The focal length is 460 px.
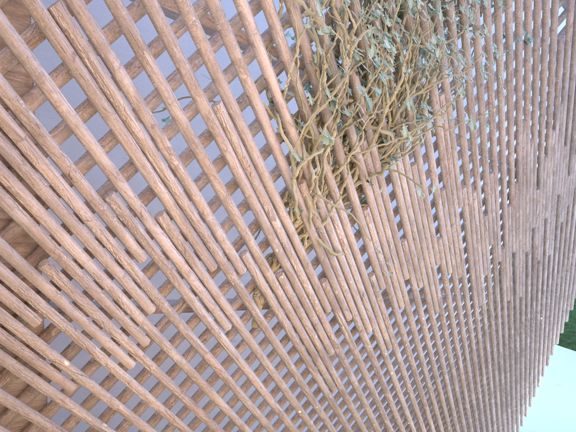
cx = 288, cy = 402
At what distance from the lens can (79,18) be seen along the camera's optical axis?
38.3 inches

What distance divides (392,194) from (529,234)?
4.92 ft

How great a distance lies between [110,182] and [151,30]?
1.71 meters

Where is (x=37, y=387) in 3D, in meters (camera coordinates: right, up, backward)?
(-0.66, 0.04, -1.23)

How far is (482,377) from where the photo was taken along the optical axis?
3.47 metres

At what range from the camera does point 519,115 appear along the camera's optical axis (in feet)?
7.59

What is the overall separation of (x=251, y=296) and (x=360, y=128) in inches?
72.8

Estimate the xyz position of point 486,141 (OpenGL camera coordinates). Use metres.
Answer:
(0.94, 1.24, -2.19)

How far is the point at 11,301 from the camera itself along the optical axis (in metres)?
1.09

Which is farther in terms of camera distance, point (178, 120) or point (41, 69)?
point (178, 120)

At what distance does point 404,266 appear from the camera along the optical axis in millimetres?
2156

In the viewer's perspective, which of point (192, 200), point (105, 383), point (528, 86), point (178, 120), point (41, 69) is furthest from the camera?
point (528, 86)

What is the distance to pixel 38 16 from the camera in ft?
3.04

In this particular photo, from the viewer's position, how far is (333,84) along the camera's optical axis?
4.88 feet

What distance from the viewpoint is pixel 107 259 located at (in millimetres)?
1207

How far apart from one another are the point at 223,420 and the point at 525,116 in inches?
106

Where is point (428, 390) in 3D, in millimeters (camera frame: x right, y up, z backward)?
(886, 72, -2923)

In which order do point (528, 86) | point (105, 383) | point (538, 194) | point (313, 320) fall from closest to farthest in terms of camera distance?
point (105, 383), point (313, 320), point (528, 86), point (538, 194)

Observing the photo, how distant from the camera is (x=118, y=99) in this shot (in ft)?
3.53

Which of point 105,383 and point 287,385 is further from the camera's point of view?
point 287,385

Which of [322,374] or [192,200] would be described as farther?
[322,374]

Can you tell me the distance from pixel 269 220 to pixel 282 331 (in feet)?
6.94

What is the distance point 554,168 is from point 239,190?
1939 mm
